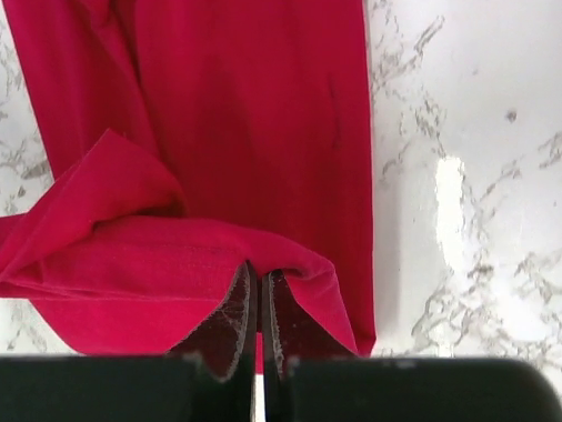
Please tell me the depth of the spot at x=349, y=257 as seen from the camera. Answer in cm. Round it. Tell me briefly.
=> I'd say 24 cm.
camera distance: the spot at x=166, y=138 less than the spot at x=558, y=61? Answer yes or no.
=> No.
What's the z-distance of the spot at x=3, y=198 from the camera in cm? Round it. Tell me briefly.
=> Close to 30 cm.
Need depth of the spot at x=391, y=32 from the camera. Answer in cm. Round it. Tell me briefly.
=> 22 cm, roughly.
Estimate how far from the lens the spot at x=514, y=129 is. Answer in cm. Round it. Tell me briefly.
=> Close to 22 cm.
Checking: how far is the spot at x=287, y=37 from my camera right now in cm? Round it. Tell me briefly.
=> That's 22 cm.
